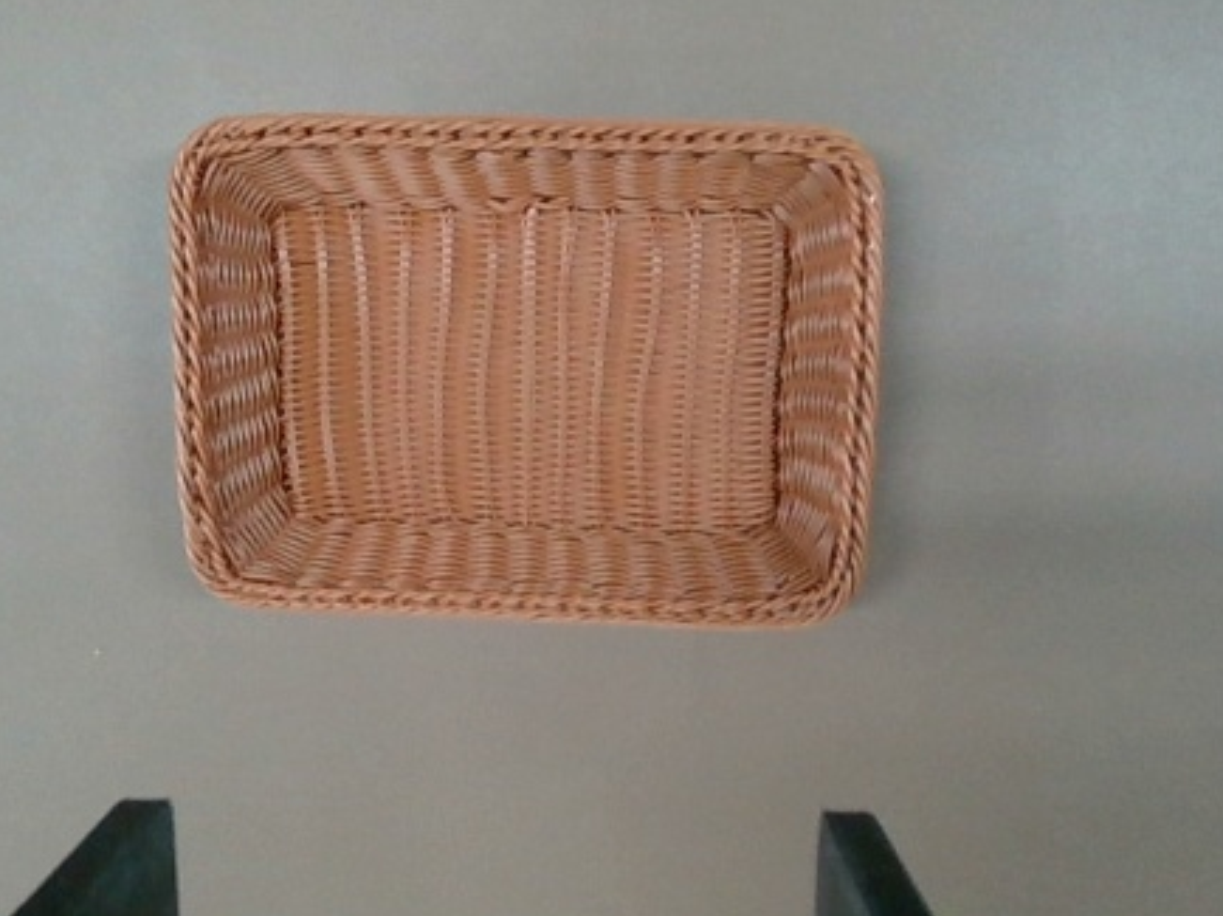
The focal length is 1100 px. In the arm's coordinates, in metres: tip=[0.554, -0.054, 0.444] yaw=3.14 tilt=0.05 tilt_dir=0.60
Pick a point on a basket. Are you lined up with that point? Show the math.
Basket: pixel (511, 367)
Going straight down, the gripper lands at: (585, 475)
Error right in the picture ≈ -0.039 m
Error up in the picture ≈ 0.059 m
Picture right, in the arm's axes = (cos(yaw), sin(yaw)) = (cos(3.14), sin(3.14)) = (-1.000, 0.002)
Picture up, in the arm's axes = (-sin(yaw), cos(yaw)) = (-0.002, -1.000)
Move = error right × picture right + error up × picture up = -0.039 × (-1.000, 0.002) + 0.059 × (-0.002, -1.000) = (0.039, -0.059) m
Target = tip + move = (0.554, -0.054) + (0.039, -0.059) = (0.593, -0.113) m
Length of the move = √(0.039² + (-0.059)²) = 0.071 m
Lined up (within 0.02 m)? 0.071 ≥ 0.02, so no
